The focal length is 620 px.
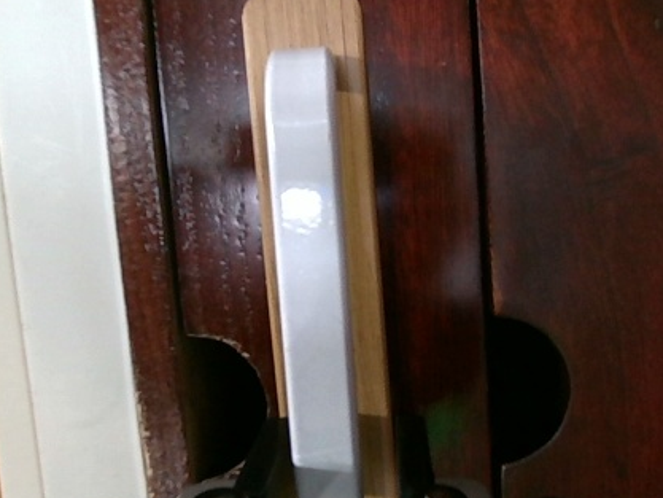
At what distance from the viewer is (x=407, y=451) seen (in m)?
0.14

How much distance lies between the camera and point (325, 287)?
13.1cm

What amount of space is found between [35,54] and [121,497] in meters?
0.12

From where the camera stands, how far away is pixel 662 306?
15.6 cm

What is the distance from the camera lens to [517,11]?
148mm

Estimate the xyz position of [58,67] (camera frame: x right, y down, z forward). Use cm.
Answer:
(-6.9, -4.6, 16.0)

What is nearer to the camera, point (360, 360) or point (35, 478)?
point (360, 360)

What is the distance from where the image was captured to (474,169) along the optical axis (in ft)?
0.51

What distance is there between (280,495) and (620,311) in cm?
9.7

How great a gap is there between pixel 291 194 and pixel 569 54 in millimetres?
80

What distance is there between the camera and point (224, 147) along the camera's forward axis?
160mm

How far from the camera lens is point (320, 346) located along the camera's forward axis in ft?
0.44

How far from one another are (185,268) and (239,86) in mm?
49

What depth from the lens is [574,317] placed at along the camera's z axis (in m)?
0.16

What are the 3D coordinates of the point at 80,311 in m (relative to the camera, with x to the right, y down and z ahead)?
(-0.066, 0.016, 0.170)

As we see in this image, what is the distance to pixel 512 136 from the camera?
15.3cm

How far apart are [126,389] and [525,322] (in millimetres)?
108

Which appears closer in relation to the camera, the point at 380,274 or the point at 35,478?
the point at 380,274

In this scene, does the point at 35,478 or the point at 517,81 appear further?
the point at 35,478

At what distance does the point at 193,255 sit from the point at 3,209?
0.05m

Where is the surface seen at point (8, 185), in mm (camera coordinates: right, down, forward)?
(-83, -17, 166)
